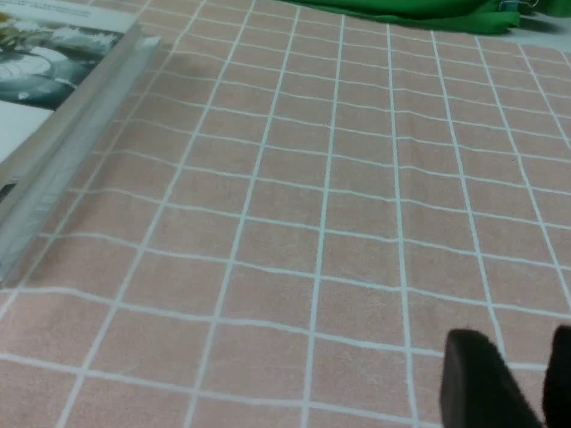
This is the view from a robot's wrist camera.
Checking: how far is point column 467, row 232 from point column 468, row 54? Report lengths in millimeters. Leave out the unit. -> 316
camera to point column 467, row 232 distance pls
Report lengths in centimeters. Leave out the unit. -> 36.4
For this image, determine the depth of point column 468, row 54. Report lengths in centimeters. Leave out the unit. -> 60.3
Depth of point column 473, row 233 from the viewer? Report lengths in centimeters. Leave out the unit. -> 36.3
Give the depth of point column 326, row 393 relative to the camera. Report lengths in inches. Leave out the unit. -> 10.1
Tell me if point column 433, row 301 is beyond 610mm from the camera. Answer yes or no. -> No.
